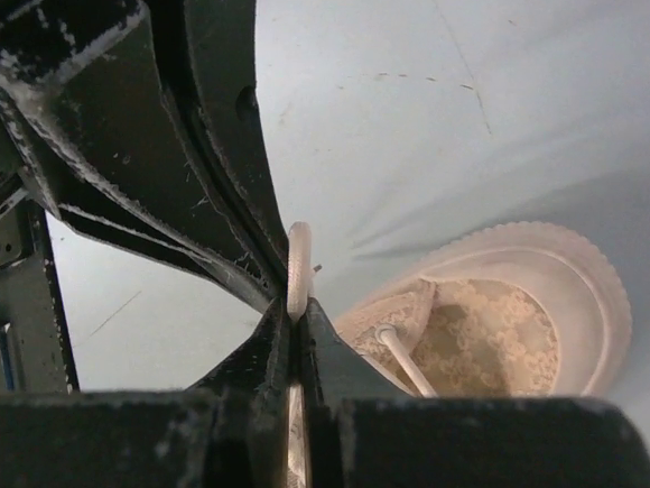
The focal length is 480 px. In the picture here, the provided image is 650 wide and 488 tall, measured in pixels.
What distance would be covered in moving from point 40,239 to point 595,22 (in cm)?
37.8

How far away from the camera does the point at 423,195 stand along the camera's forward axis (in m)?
0.262

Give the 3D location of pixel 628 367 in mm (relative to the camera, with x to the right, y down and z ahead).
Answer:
(139, 57, 227)

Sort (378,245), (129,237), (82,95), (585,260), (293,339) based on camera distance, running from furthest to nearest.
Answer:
(378,245) > (585,260) > (129,237) > (293,339) > (82,95)

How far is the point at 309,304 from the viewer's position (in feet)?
0.436

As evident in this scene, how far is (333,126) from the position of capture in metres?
0.280

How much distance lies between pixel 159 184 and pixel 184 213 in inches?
0.47

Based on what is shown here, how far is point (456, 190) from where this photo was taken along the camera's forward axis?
0.840 ft

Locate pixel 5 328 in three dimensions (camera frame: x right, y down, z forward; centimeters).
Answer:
(-24.9, 6.5, 35.8)

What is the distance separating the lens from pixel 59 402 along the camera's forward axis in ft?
0.110

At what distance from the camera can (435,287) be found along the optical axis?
21.1 cm

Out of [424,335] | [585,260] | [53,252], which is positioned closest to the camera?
[585,260]

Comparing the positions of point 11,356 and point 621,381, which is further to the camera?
point 11,356

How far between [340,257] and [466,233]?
69 mm

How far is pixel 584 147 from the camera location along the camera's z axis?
23.7cm

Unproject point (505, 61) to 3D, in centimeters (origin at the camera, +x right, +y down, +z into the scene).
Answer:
(9.2, -9.3, 25.1)

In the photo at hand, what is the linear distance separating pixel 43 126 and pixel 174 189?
0.037 m

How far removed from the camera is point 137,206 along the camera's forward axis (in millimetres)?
96

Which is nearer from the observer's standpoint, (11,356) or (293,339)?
(293,339)

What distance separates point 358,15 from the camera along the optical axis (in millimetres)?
278

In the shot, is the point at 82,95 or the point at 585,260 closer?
the point at 82,95

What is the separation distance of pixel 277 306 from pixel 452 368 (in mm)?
120

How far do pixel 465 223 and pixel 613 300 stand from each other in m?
0.080
